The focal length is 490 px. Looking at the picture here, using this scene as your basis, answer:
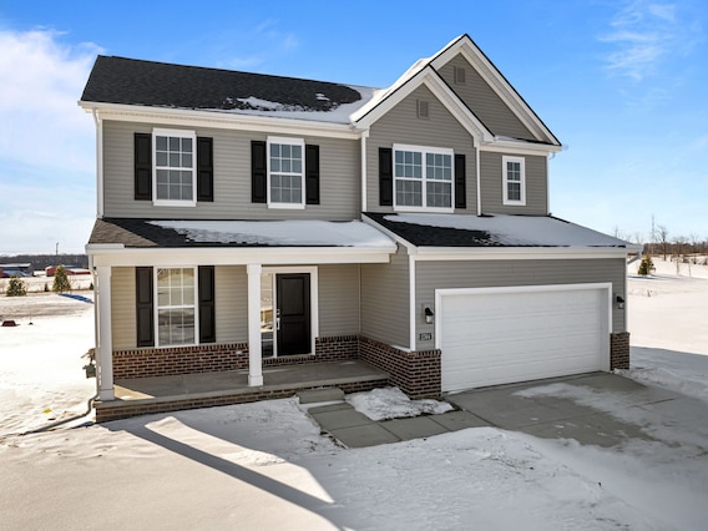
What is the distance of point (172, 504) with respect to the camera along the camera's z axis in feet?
18.5

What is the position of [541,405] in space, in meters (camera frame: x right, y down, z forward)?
(3.62, 2.71, 9.52)

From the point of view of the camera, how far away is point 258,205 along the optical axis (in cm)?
1179

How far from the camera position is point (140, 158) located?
1092 centimetres

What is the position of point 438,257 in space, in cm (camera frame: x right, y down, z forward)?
(173, -17, 1017)

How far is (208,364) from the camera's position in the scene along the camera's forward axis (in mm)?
11360

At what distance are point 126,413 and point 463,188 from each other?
958 cm

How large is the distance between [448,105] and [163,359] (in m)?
9.41

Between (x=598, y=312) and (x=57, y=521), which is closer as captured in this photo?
(x=57, y=521)

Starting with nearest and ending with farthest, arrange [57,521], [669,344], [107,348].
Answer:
[57,521] → [107,348] → [669,344]

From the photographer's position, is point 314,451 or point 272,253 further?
point 272,253

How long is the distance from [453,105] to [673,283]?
35647mm

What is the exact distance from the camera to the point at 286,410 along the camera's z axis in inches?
359

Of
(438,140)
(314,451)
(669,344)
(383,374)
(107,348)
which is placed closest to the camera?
(314,451)

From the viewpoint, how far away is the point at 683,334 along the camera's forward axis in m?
17.8

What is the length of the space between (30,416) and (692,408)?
12.3 meters

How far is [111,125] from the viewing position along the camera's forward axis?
35.3ft

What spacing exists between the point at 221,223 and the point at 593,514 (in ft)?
29.1

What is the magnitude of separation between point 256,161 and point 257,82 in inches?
137

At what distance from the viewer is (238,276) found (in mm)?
11663

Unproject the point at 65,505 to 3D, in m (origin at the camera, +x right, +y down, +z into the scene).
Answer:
(-3.28, 2.73, 5.62)

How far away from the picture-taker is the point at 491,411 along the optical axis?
9166 millimetres
